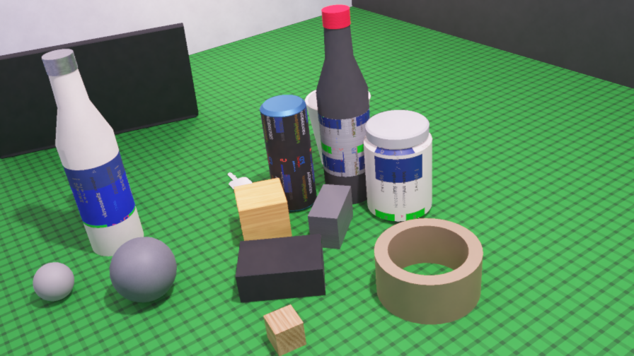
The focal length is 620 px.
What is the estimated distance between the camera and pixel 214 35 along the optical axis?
129.3cm

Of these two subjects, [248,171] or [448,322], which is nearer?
[448,322]

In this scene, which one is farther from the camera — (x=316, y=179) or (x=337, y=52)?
(x=316, y=179)

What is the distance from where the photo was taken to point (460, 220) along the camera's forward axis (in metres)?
0.702

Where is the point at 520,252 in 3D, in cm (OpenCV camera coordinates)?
(21.2, 7.8, 64.4)

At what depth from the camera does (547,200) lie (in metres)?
0.718

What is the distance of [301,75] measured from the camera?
112.1cm

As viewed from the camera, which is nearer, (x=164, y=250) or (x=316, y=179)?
(x=164, y=250)

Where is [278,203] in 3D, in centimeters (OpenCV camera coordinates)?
(-4.2, 2.7, 67.1)

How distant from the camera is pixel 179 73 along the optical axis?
3.004 ft

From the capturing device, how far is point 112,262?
23.96 inches

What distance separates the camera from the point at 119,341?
58.8 cm

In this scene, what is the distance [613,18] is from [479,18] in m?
0.269

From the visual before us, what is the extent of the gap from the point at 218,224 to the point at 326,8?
281mm

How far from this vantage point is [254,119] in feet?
3.219

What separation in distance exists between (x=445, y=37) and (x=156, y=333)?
0.861m

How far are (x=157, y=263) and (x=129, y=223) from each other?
119mm
